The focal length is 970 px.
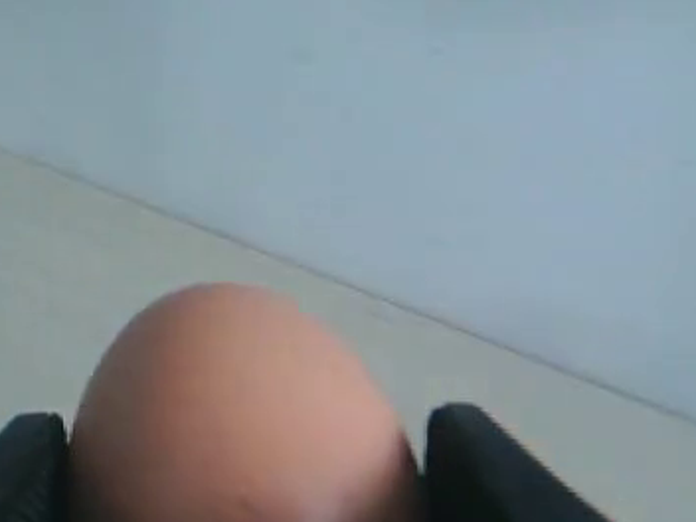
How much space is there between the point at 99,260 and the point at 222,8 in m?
0.152

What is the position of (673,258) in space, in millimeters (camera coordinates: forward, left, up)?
(419, -131, 2)

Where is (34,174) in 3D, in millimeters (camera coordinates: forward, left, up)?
(565, 187, 51)

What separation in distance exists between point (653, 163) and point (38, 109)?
343mm

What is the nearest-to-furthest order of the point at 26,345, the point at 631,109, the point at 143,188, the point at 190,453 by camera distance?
the point at 190,453, the point at 631,109, the point at 26,345, the point at 143,188

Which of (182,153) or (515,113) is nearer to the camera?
(515,113)

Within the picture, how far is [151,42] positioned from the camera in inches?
19.12

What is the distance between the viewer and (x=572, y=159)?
41.2 cm

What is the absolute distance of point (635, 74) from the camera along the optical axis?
1.230 ft

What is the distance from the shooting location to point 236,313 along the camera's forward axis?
0.118m

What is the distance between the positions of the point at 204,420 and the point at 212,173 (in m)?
0.426

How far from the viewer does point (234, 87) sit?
478 mm

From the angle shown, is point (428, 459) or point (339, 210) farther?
point (339, 210)

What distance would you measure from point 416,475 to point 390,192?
0.361 metres

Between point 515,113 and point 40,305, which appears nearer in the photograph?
point 515,113

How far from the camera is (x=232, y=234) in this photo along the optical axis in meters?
0.539

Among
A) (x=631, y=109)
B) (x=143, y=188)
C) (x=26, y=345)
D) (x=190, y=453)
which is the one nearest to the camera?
(x=190, y=453)

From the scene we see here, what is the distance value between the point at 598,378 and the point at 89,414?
15.52 inches

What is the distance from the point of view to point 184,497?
3.90 inches

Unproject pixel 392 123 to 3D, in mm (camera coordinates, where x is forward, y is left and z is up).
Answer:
(446, -20, 63)

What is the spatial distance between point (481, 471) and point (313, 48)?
35.9 centimetres

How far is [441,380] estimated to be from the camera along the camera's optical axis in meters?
0.464

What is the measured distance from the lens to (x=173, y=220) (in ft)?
1.778
